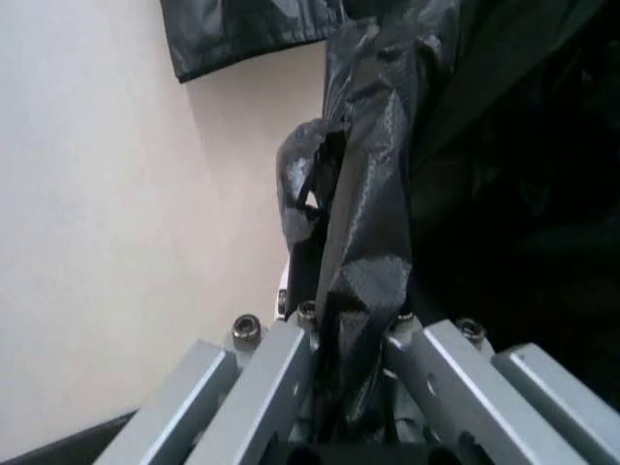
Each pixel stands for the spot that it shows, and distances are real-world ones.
Could you work out the distance between point (234, 118) and point (184, 282)?
=> 19 centimeters
Give the depth of point (37, 26) relative to the camera.
=> 33 centimeters
What's the z-distance of point (184, 282) from the camera?
=> 46 centimeters
Point (143, 381) and point (30, 444): distance?
=> 19 centimeters
depth of point (142, 362)
=> 49 centimeters
